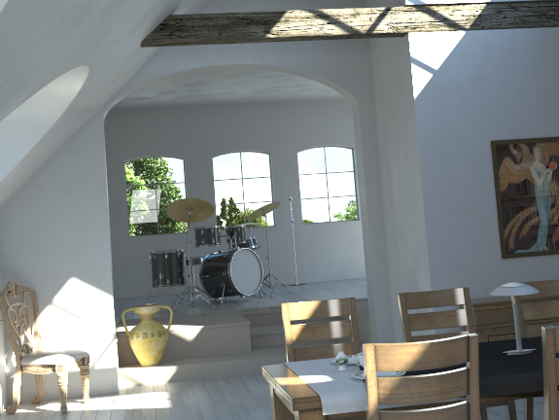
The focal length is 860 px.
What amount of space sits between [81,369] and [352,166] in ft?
23.8

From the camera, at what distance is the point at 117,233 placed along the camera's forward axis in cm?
1344

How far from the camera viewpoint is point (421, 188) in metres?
7.56

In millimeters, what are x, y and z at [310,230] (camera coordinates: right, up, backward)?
(500, -331, -13932)

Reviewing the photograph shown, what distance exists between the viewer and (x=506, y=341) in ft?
16.1

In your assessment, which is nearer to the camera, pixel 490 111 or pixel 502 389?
pixel 502 389

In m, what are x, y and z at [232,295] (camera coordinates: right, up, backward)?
(-0.62, -1.12, -11.47)

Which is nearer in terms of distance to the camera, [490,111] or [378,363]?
[378,363]

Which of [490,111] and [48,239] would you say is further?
[48,239]

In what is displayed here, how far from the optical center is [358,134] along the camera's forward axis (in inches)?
350

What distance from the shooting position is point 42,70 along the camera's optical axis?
518 centimetres

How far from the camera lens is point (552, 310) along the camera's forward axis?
18.4ft

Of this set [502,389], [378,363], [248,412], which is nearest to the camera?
[378,363]

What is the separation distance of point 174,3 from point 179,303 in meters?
5.56

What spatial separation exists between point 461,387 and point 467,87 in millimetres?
4639

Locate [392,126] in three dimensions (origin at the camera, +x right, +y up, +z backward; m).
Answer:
(1.08, 0.80, -8.27)

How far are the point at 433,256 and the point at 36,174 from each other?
12.5ft

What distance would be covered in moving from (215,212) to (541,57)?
6977 millimetres

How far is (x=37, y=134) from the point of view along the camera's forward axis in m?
6.97

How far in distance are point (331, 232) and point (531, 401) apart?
28.2ft

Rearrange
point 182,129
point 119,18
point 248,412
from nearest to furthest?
point 119,18 → point 248,412 → point 182,129

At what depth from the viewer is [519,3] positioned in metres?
7.75

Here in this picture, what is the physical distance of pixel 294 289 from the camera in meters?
12.8
